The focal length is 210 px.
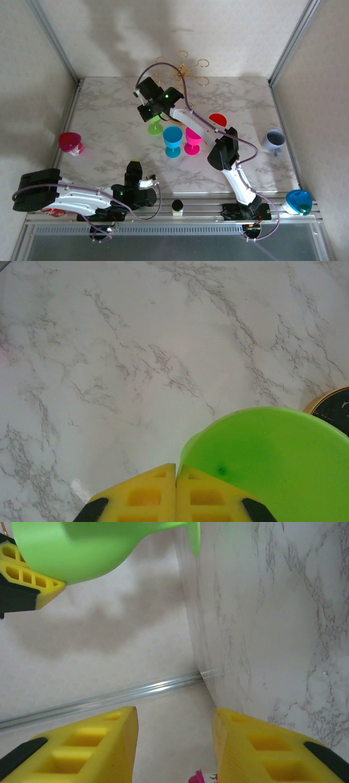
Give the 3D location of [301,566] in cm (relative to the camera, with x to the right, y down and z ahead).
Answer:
(8.5, -5.7, 14.1)

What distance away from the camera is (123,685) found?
2.630 feet

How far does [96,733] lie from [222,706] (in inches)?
18.65

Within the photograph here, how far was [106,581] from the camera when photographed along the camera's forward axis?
2.006 feet

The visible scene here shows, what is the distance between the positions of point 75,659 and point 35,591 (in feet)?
1.844

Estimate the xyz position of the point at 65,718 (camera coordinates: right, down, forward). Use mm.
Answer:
(-399, 247, 779)

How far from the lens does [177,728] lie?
65.0 cm

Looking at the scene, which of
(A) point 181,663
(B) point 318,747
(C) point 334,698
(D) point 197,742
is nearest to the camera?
(B) point 318,747

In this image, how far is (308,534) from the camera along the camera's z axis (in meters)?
0.128

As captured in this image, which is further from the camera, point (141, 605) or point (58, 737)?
point (141, 605)

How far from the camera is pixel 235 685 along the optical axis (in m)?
0.355

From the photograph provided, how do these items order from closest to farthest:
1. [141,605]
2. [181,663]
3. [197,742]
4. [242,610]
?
1. [242,610]
2. [197,742]
3. [141,605]
4. [181,663]

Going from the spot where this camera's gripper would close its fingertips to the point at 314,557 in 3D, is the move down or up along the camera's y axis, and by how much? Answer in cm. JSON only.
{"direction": "up", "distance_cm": 8.7}

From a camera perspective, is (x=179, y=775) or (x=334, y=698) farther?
(x=179, y=775)

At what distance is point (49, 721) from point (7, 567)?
760 mm

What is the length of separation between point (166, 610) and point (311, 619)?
56.7 cm

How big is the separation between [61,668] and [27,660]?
0.103m

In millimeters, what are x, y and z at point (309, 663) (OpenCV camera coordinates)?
(100, 9, 157)

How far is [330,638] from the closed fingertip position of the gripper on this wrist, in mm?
110

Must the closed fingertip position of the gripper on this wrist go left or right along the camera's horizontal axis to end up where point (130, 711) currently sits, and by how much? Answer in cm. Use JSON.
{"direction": "left", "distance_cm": 1.8}

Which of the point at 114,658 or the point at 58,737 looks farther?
the point at 114,658

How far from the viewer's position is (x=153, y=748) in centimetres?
60.1

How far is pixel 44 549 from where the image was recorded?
0.186 metres

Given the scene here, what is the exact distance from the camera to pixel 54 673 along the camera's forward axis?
28.60 inches

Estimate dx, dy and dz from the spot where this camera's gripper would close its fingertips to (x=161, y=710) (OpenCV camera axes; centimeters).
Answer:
(-4.4, 17.2, 62.7)

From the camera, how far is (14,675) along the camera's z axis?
27.71 inches

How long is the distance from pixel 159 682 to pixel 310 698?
2.221 ft
